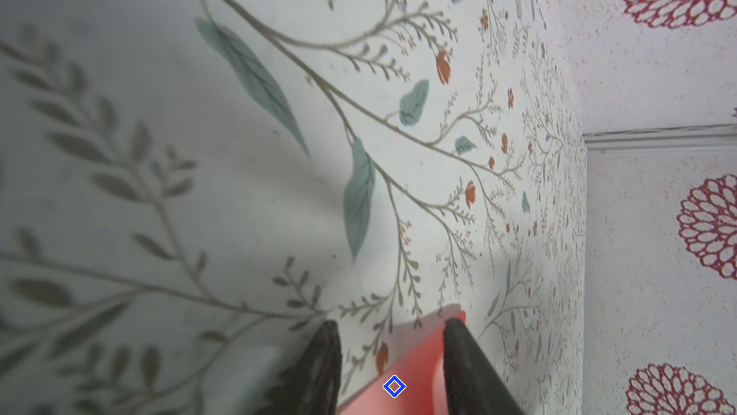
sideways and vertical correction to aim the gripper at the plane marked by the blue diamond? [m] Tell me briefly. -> Go 0.00 m to the right and 0.05 m down.
